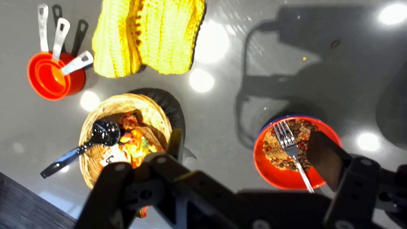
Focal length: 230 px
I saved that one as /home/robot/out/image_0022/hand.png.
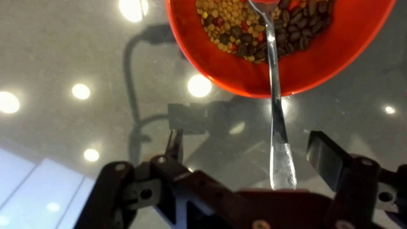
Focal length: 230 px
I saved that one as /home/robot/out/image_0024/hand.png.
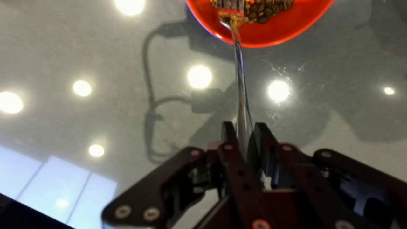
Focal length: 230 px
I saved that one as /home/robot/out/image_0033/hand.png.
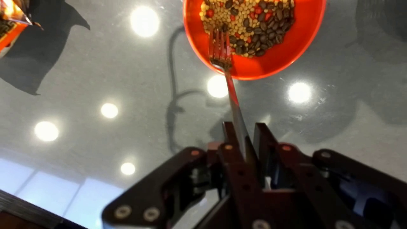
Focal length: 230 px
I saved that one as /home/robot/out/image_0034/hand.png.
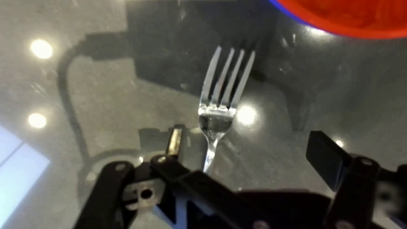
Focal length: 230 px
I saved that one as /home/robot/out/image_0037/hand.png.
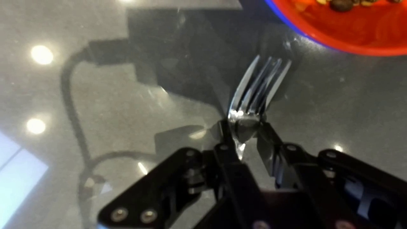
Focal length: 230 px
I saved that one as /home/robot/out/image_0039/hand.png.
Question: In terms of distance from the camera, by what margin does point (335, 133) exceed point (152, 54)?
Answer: 0.036 meters

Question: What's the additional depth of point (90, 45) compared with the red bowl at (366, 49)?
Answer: 0.044 meters

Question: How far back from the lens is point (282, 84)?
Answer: 0.161 meters

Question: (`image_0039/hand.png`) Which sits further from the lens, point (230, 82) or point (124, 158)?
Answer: point (124, 158)

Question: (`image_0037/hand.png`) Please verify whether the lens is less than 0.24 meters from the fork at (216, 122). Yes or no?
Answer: yes

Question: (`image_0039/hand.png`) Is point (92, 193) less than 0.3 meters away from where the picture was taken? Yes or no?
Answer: yes

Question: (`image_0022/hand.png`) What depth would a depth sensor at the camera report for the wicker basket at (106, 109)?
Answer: 0.420 meters

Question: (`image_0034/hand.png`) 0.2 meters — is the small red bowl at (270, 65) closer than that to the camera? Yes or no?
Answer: no

